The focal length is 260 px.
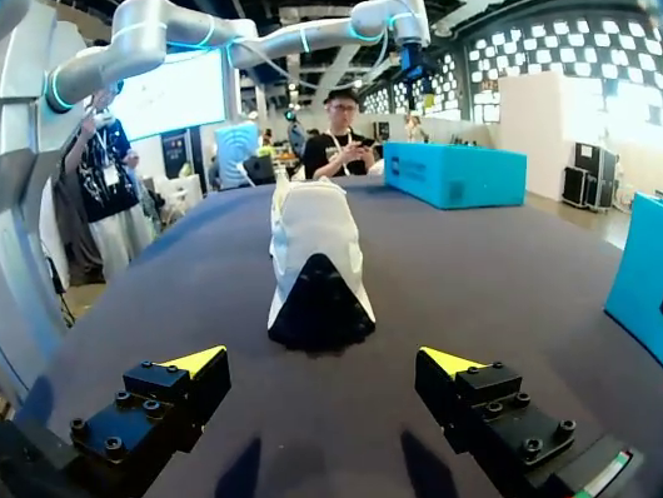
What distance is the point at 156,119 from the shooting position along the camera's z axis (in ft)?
4.80

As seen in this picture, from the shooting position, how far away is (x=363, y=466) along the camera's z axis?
10.7 centimetres

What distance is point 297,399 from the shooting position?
0.506 ft

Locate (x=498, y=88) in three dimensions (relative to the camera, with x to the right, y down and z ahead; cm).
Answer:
(373.6, -359.8, 417.4)

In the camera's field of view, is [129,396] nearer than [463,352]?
Yes

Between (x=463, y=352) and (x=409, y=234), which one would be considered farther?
(x=409, y=234)

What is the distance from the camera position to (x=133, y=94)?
1.29m

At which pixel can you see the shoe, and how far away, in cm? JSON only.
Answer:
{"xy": [313, 263], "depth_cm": 17.2}

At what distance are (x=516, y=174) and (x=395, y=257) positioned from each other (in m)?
0.49

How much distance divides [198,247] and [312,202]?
0.34 metres

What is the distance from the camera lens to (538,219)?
46.8 centimetres

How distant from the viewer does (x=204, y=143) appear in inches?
154.86

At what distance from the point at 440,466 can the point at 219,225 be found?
56.3 centimetres

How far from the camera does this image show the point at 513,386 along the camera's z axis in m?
0.06

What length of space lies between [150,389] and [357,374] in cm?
14.2

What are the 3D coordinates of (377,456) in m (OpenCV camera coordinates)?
(0.027, 0.115, 0.112)

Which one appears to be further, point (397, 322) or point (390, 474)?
point (397, 322)

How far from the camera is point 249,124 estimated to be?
9.597 ft
